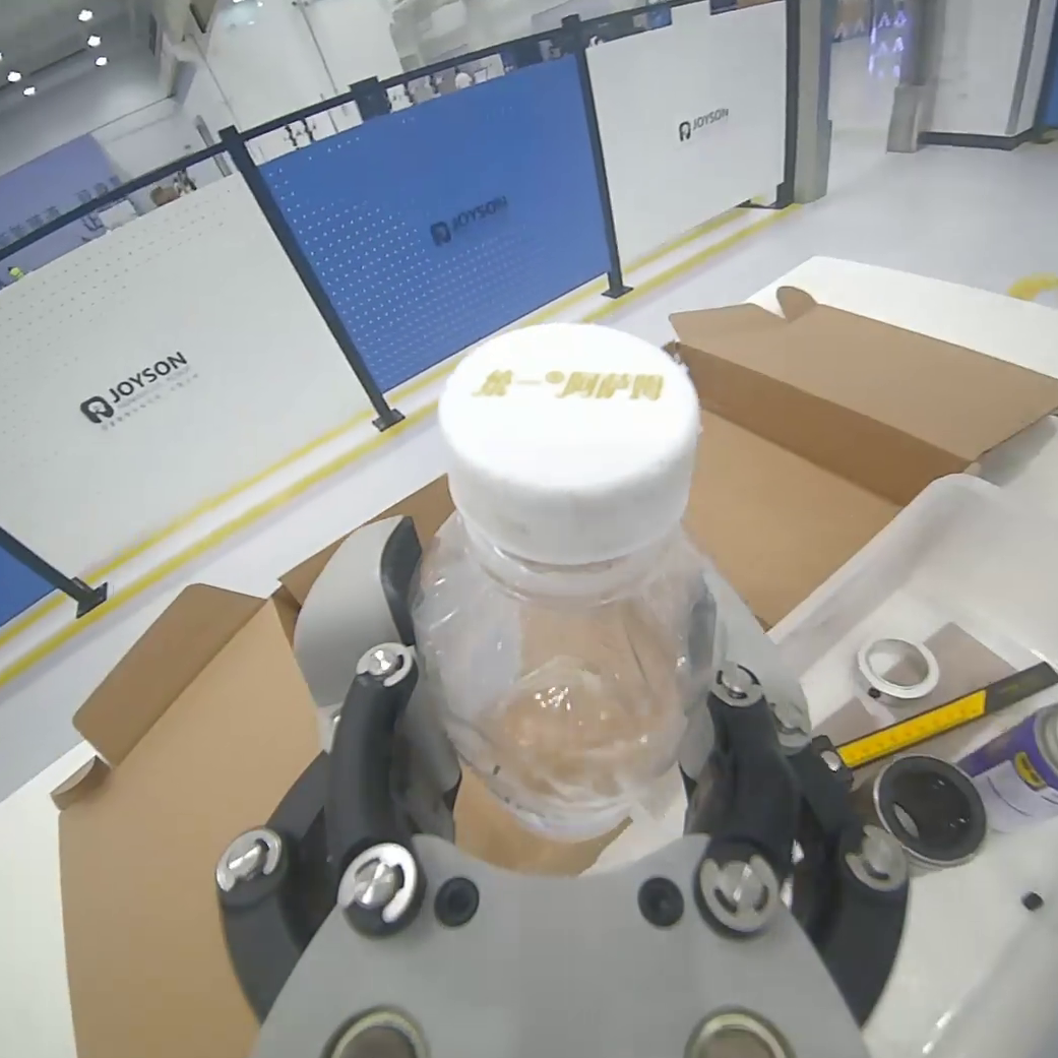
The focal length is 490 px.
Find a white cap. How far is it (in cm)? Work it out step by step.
Location: (570, 430)
Edge pixels: (447, 444), (695, 444)
Apparent size = 695 - 447 = 248 px
Actual size ≈ 3.4 cm
Depth = focal length · actual size / apparent size = 490 · 3.4 / 248 = 6.7 cm
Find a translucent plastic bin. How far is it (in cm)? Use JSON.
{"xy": [999, 985], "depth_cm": 21.5}
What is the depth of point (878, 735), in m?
0.296
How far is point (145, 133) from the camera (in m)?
1.720
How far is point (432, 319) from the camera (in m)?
2.259
